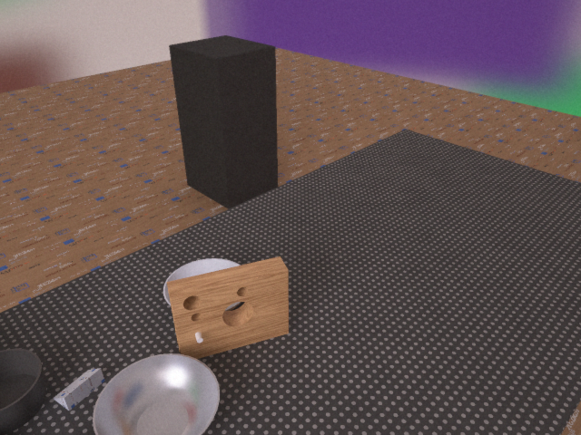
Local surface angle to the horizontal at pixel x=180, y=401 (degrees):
9 degrees
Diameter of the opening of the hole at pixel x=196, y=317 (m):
0.018 metres
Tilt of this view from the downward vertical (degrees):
58 degrees
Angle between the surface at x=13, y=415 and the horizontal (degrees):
84 degrees
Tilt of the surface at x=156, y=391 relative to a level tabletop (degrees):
36 degrees
